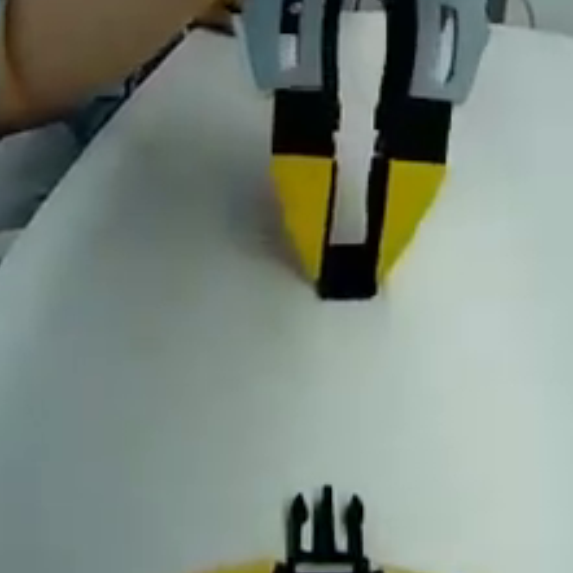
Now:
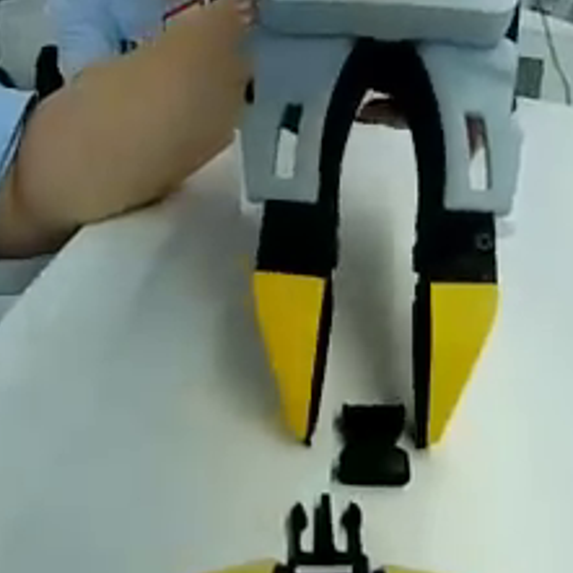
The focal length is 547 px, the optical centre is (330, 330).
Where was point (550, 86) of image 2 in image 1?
[514, 12]
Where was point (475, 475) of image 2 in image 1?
[458, 338]
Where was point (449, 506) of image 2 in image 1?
[437, 364]
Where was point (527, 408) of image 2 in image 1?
[502, 282]
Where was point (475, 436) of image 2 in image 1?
[456, 305]
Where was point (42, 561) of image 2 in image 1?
[60, 438]
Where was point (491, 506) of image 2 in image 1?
[475, 364]
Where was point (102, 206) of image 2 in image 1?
moved
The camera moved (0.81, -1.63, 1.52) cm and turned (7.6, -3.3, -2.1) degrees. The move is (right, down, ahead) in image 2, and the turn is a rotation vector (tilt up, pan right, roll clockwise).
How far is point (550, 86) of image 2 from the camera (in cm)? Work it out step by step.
Match in image 1: (514, 12)
Lens distortion: too large to triangulate
Estimated depth ≈ 176.1 cm
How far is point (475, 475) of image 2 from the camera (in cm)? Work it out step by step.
Match in image 1: (458, 338)
Lens distortion: too large to triangulate
Estimated depth ≈ 15.6 cm
